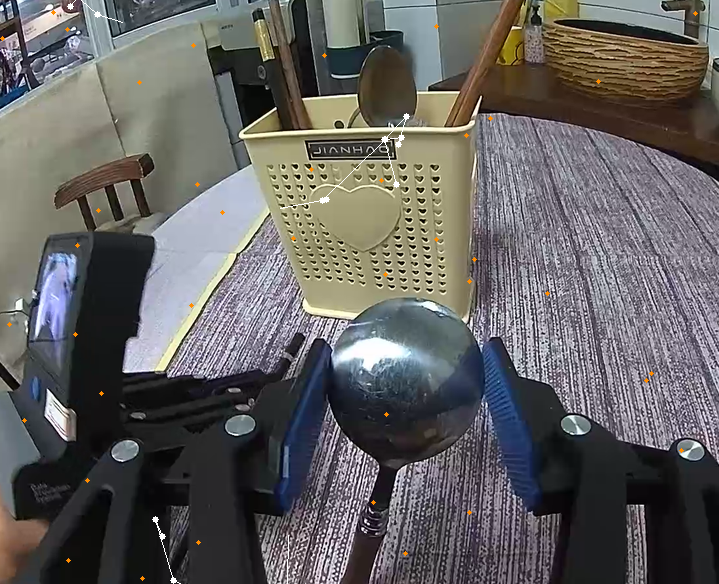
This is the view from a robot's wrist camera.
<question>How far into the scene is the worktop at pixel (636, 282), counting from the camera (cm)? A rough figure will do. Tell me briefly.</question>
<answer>About 28 centimeters from the camera.</answer>
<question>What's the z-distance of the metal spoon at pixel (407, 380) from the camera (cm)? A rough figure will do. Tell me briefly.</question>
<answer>About 11 centimeters from the camera.</answer>
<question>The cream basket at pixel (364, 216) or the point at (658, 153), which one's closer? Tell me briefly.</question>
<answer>the cream basket at pixel (364, 216)</answer>
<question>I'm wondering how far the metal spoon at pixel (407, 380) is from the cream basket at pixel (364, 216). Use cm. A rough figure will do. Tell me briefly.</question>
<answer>Somewhere around 15 centimeters.</answer>
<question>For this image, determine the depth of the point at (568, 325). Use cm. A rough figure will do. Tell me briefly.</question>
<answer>Close to 27 centimeters.</answer>
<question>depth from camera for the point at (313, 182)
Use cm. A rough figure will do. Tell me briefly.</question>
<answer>Looks like 23 centimeters.</answer>
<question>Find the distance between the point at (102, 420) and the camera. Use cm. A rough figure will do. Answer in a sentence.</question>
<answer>I'd estimate 12 centimeters.</answer>
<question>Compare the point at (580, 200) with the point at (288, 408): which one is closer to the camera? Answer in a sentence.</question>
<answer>I'd say the point at (288, 408).</answer>
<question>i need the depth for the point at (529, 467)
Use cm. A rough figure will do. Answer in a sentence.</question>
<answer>Its depth is about 7 centimeters.</answer>
